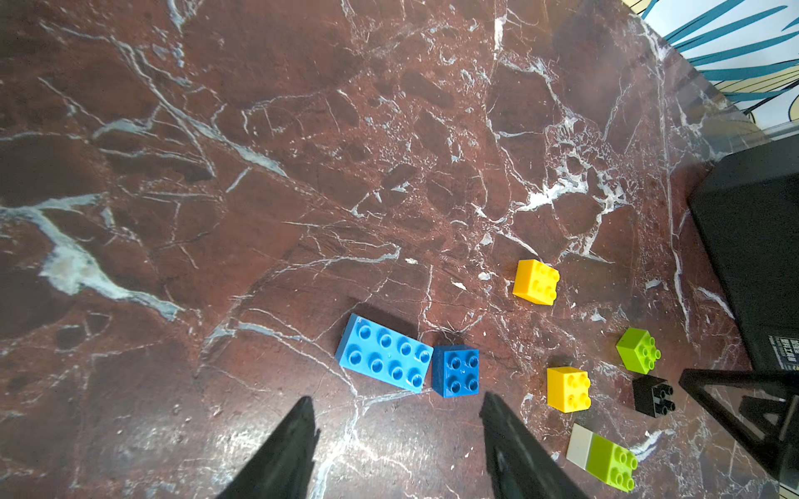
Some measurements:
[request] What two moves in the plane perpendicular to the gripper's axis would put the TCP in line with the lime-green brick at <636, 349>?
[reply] 25.7 centimeters to the right, 13.7 centimeters down
